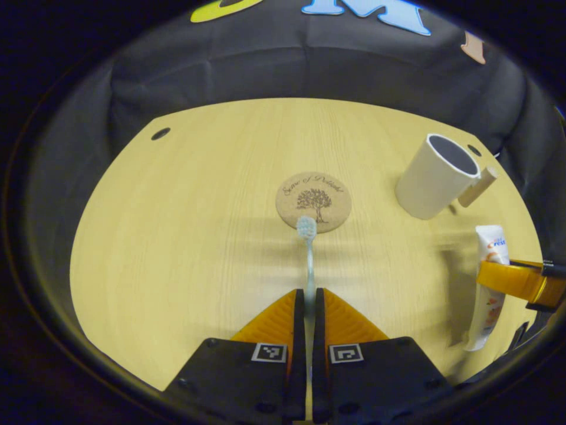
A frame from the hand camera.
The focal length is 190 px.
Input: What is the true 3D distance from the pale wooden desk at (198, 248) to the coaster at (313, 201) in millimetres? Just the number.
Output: 154
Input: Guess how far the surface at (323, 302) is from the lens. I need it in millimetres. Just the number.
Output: 113
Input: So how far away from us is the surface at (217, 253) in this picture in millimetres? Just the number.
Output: 200
